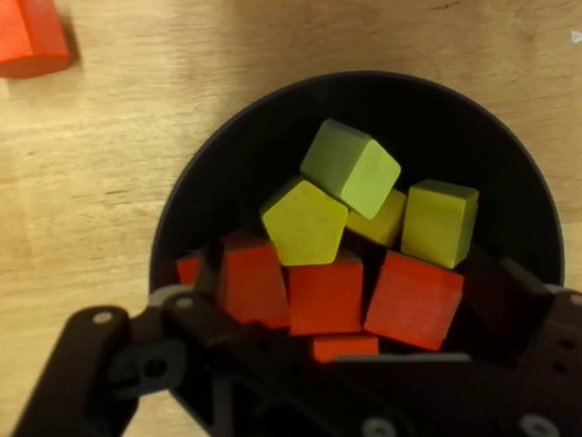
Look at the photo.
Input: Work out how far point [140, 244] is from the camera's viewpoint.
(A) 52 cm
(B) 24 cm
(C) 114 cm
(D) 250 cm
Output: (B)
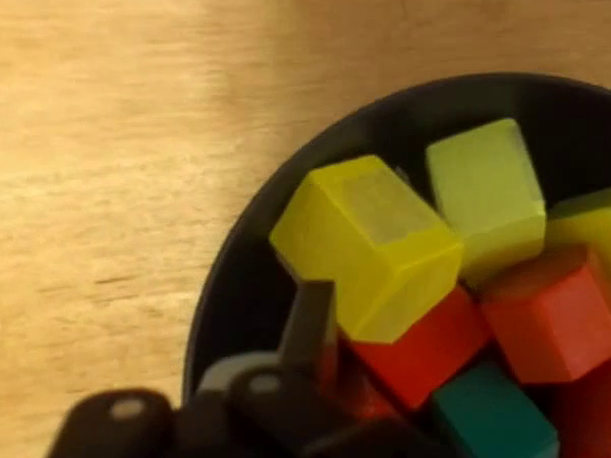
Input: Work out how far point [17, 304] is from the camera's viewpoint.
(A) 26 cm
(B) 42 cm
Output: (A)
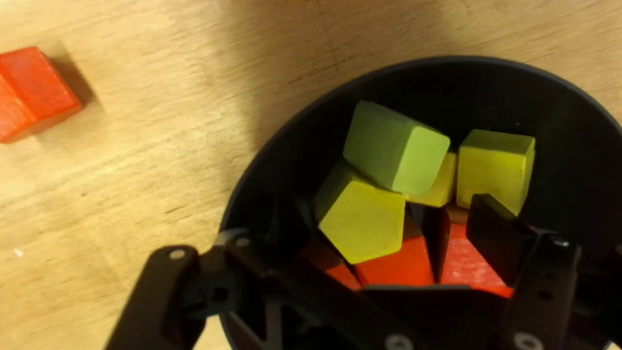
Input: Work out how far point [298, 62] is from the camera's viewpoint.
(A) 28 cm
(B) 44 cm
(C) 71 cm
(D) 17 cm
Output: (D)
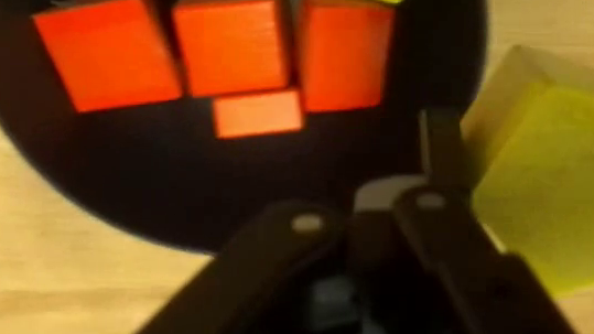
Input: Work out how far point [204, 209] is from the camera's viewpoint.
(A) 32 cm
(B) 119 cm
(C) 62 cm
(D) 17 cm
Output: (A)
